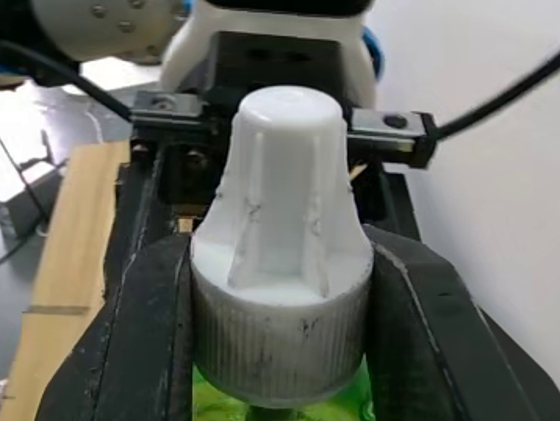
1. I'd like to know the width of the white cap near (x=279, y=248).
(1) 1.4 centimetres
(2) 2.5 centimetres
2
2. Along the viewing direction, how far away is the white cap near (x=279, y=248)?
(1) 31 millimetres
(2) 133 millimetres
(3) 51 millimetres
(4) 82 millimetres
4
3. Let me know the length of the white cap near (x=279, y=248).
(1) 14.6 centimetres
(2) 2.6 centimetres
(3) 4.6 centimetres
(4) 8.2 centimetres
3
